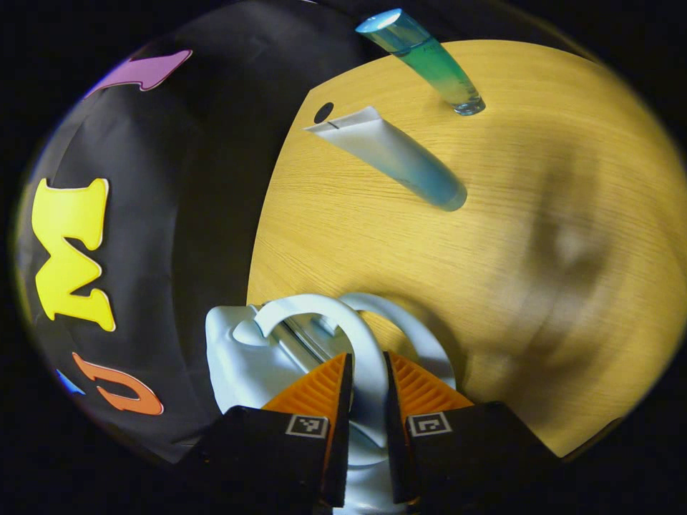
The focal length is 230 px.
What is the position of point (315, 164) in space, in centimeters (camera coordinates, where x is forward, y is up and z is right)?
(32.1, 16.1, -4.5)

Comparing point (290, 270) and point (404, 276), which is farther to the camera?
point (290, 270)

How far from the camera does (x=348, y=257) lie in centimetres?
25.3

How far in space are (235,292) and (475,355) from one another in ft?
1.574

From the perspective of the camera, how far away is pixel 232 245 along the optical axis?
17.38 inches

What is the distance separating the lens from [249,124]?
1.210 ft

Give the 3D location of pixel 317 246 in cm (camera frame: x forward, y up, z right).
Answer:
(29.7, 1.7, -3.5)

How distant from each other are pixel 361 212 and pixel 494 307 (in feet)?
0.565

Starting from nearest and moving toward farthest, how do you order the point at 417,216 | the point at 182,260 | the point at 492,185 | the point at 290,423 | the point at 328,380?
the point at 290,423, the point at 328,380, the point at 492,185, the point at 417,216, the point at 182,260

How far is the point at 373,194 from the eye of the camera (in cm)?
23.3

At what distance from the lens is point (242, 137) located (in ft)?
1.225

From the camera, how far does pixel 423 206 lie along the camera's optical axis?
189 millimetres

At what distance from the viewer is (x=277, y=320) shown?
15.1 cm

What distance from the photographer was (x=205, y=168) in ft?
1.156

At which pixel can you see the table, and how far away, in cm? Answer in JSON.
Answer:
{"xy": [484, 237], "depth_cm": 14.9}

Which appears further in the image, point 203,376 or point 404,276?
point 203,376

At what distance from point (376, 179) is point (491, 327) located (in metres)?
0.199

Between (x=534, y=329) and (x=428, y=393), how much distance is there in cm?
10.5
